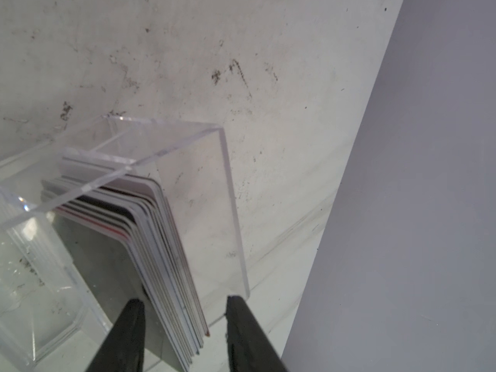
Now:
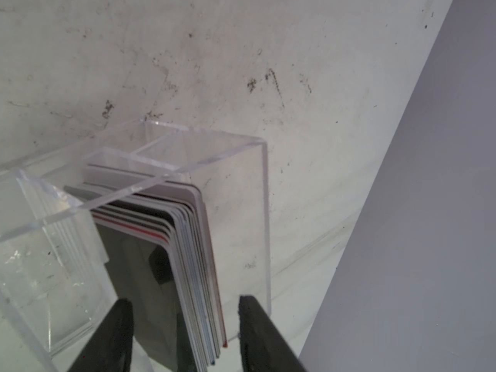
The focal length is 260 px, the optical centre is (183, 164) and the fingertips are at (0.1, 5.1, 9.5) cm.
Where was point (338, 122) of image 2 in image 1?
[307, 108]
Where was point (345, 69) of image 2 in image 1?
[310, 55]
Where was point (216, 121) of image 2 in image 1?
[182, 115]
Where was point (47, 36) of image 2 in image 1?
out of view
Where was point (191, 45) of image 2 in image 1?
[149, 40]
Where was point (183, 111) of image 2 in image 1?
[147, 107]
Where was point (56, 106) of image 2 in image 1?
[9, 112]
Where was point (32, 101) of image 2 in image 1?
out of view
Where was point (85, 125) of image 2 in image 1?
[43, 129]
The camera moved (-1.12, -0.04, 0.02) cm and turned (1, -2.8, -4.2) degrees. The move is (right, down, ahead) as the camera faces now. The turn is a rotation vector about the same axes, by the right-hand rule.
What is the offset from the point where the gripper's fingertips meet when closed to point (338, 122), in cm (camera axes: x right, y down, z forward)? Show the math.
Match in image 1: (307, 108)
Lens distortion: small
With the camera's turn undone = (307, 108) rotated by (-1, 2.8, 4.2) degrees = (326, 121)
Shift in x = 326 - 338 = -12 px
Pixels from centre = 326 - 183 = 143 px
Depth = (focal length * move right - pixels from centre * move ahead) / shift = (260 * (-1.12) - 143 * 0.02) / (-12) = (-291.2 - 2.86) / (-12) = -294.06 / (-12) = 24.5 cm
Right of the camera: about 14.6 cm
Down from the camera: about -3.7 cm
Offset = (right, down, depth) - fingertips = (14.6, -3.7, 24.5) - (0.1, 5.1, 9.5) = (14.5, -8.8, 15.0) cm
If I closed now, would that point be between the fingertips? no
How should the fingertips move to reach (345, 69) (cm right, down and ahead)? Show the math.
Match in image 1: (310, 55)
Lens distortion: small, but non-square pixels can throw off triangulation
Estimated depth: about 22.1 cm
Right of the camera: about 13.8 cm
Down from the camera: about -7.5 cm
Offset = (right, down, depth) - fingertips = (13.8, -7.5, 22.1) - (0.1, 5.1, 9.5) = (13.7, -12.6, 12.6) cm
If I closed now, would that point be between the fingertips? no
